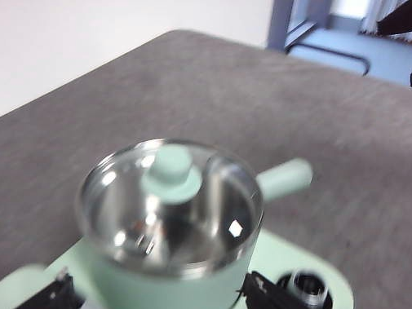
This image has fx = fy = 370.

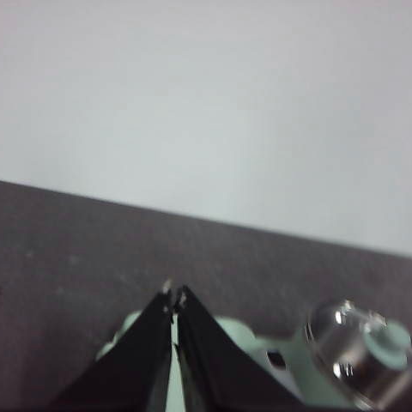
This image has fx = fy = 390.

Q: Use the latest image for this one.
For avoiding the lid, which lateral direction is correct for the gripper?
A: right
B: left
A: B
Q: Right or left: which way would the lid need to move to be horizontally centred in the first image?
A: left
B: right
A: B
